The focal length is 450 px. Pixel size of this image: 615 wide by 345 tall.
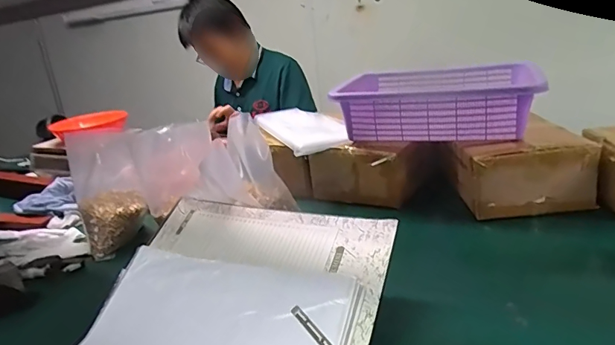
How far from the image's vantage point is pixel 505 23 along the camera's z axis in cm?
173.2

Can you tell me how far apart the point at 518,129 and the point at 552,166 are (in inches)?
3.21

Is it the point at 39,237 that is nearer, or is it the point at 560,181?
the point at 560,181

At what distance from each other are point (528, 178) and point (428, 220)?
0.640 ft

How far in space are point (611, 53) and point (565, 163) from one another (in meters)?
1.086

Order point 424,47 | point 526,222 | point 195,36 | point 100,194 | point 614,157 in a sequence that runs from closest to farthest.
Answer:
point 614,157, point 526,222, point 100,194, point 195,36, point 424,47

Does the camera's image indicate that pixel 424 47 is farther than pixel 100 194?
Yes

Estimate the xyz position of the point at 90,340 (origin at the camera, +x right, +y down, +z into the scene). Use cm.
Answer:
(-25.9, 20.1, 53.3)

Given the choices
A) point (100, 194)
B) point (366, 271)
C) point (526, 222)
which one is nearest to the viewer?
point (366, 271)

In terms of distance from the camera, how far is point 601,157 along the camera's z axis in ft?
2.429

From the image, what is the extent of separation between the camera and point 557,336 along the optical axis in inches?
19.55

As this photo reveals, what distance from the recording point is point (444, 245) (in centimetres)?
78.2

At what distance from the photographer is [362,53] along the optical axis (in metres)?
2.047

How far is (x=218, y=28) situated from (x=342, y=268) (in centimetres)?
106.0

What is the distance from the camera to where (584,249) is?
2.363 feet

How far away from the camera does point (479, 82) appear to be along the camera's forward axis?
100.7 centimetres

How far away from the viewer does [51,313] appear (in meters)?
0.752

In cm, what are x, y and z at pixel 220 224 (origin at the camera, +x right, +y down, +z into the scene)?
(-13.2, 7.9, 67.7)

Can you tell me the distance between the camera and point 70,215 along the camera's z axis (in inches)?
40.23

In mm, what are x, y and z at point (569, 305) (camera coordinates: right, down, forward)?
(333, 170, 570)

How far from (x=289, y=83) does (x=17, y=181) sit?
2.935ft

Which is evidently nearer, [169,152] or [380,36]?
[169,152]

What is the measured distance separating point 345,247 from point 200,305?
0.199 metres
